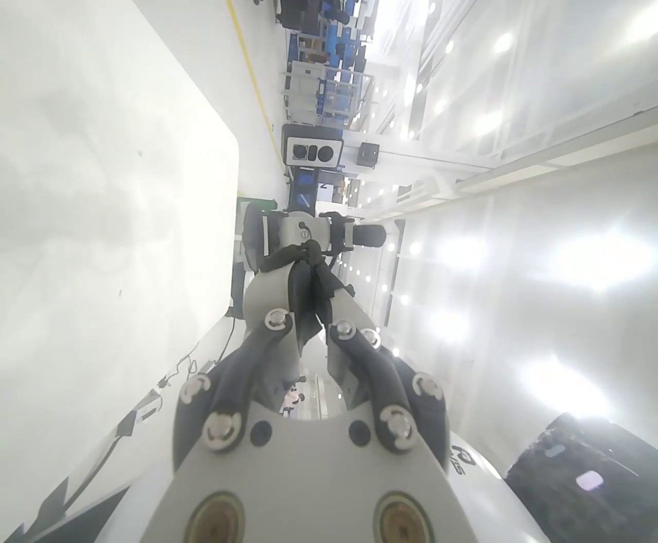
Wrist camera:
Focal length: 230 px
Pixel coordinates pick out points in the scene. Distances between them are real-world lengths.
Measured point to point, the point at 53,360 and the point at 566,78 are 6.02m apart.
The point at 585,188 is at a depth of 3.21m.
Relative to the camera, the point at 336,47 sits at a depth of 4.24m.
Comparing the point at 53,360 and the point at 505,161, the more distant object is the point at 505,161.
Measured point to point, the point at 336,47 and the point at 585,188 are 4.63m apart.
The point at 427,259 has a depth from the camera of 5.47m.
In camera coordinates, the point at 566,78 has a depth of 3.49m.
